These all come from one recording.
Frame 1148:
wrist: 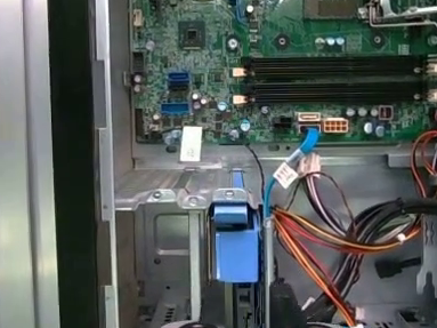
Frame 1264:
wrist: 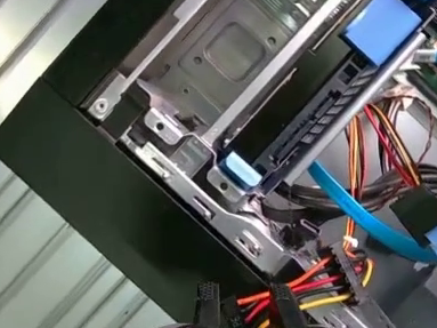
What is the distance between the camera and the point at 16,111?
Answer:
Approx. 6.8 inches
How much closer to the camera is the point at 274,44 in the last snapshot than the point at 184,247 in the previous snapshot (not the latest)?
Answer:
2.2 inches
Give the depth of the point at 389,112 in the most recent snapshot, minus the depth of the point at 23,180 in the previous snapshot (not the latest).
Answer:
-3.0 inches
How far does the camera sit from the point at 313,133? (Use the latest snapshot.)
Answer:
Approx. 7.7 inches
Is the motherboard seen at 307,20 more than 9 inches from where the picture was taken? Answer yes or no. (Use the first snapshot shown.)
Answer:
Yes
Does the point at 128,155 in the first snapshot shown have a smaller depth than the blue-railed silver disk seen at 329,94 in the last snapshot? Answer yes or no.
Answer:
No
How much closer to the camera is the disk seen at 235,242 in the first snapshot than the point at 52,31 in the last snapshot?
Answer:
4.4 inches
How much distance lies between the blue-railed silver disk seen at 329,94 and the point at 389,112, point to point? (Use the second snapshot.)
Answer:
Approx. 5.7 inches
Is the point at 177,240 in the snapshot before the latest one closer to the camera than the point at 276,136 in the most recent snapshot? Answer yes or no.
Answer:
No
